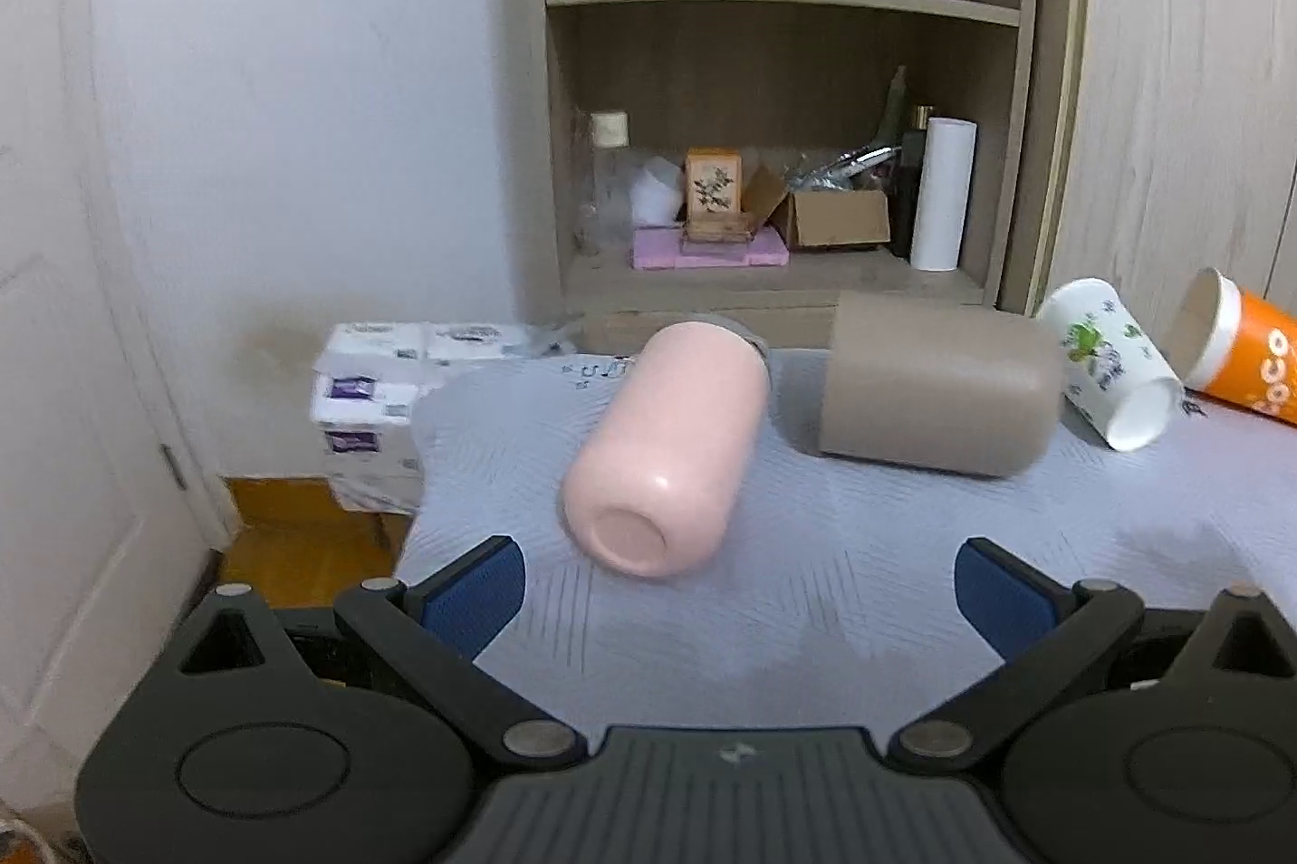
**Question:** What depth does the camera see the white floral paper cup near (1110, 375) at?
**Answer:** About 31.1 cm from the camera.

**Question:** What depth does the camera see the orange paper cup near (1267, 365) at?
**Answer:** About 32.5 cm from the camera.

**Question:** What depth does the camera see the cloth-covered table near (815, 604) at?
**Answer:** About 24.0 cm from the camera.

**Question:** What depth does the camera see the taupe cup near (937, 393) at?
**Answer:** About 27.5 cm from the camera.

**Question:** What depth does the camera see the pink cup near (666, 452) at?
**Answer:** About 22.9 cm from the camera.

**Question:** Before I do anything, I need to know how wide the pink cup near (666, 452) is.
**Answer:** 5.9 cm wide.

